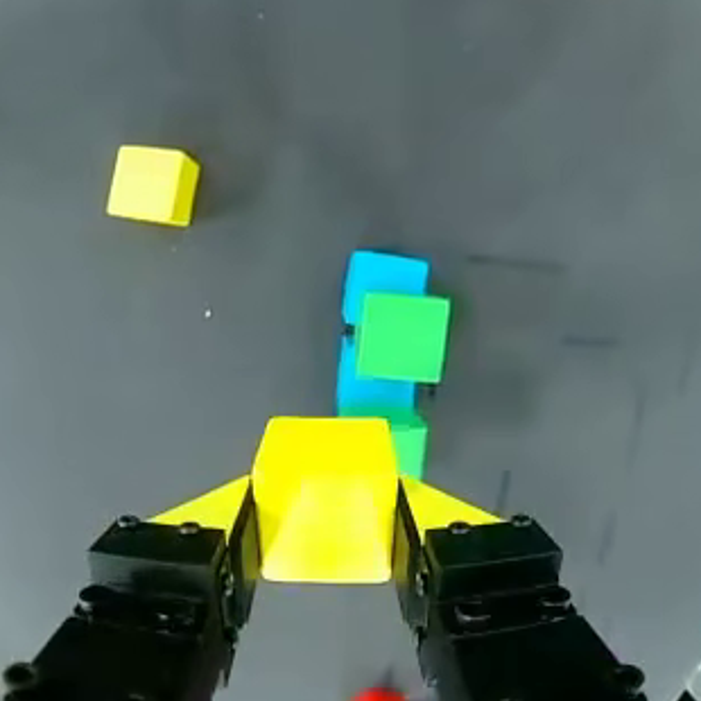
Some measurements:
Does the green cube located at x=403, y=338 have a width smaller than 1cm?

No

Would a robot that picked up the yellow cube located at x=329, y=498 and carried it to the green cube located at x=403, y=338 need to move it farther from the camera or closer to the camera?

Farther

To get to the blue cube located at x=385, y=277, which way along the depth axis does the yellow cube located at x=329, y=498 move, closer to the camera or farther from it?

Farther

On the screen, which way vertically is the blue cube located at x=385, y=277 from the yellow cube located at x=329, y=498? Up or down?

Up

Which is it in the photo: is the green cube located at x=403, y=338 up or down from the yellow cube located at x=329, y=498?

Up

